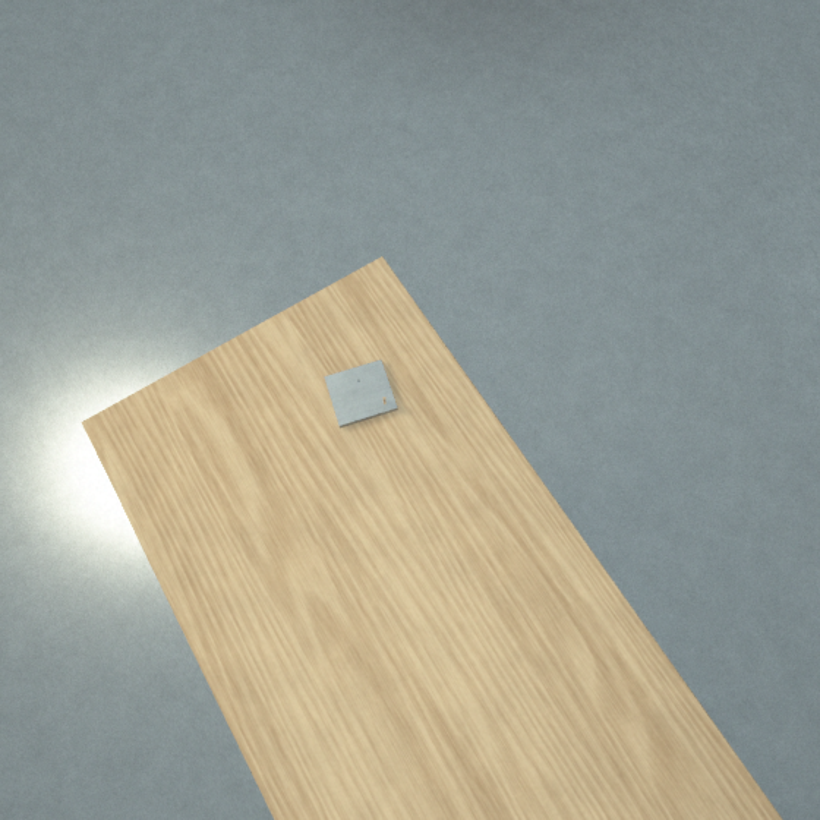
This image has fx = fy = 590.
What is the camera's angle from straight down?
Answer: About 18 deg.
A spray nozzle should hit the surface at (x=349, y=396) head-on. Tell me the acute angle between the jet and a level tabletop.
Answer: About 90 deg.
